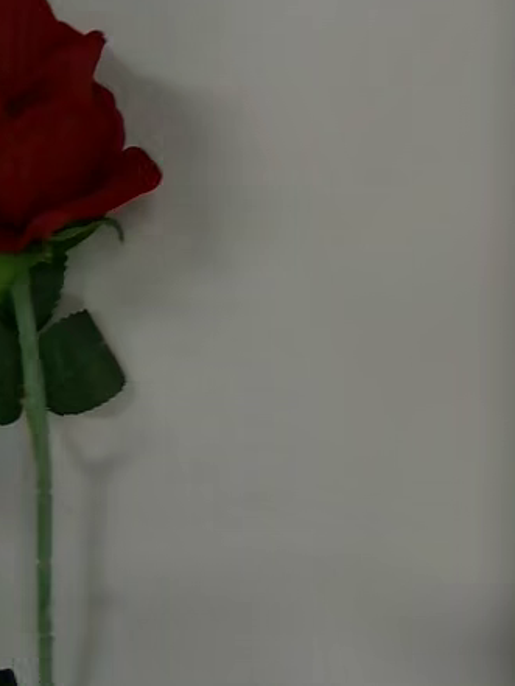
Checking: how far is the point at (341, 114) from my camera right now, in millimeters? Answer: roughly 190 mm
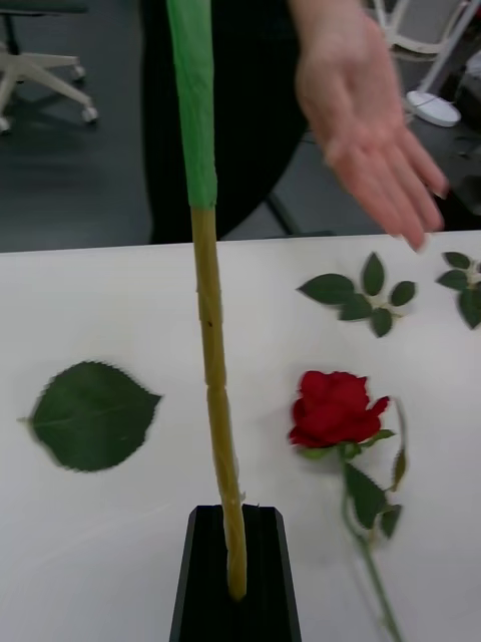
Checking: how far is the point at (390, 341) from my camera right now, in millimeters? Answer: roughly 487 mm
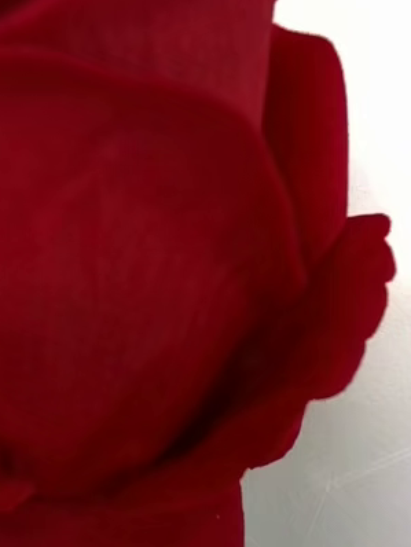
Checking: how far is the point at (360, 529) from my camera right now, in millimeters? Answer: roughly 105 mm
